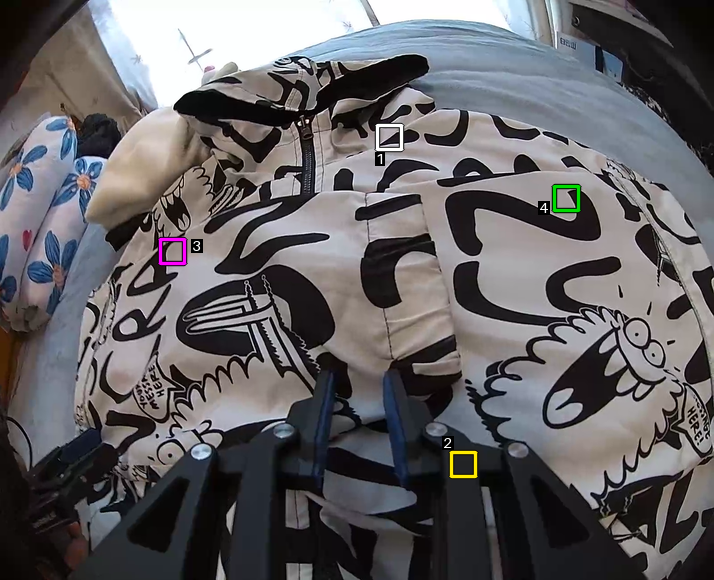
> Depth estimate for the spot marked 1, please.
~21.1 cm
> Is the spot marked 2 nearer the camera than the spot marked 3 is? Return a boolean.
true
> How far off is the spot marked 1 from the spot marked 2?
~24.7 cm
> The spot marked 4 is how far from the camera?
~13.9 cm
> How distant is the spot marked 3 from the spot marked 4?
~33.0 cm
